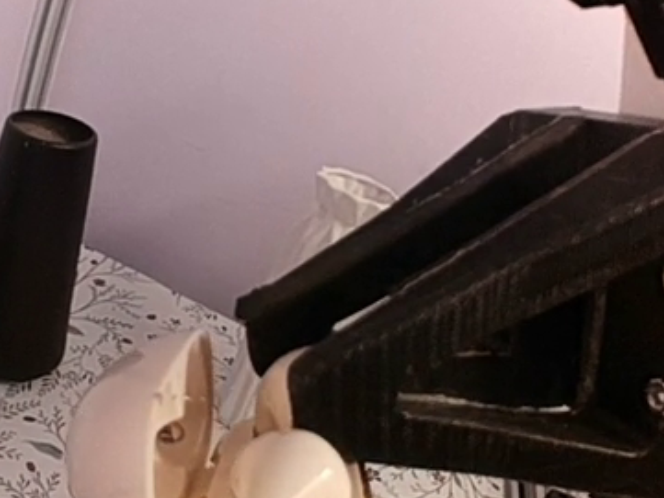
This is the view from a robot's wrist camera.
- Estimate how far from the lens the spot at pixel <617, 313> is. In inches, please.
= 4.0
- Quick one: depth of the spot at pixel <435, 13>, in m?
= 0.603
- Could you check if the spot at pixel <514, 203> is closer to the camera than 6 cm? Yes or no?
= no
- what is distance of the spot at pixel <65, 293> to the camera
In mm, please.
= 463
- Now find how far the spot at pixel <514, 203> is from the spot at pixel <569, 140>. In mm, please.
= 18
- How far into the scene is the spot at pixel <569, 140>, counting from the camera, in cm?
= 11.3
